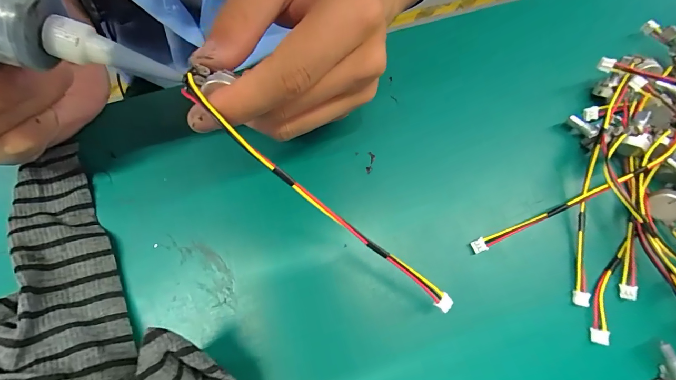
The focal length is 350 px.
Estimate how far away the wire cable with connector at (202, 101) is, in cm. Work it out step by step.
Opposite edges: (186, 73), (449, 310)
Physical size ~ 14.9 cm
Size in the image = sqrt((449 - 186)**2 + (310 - 73)**2) = 354 px
Distance from the camera = focal length * physical size / size in the image = 350 * 14.9 / 354 = 14.7 cm
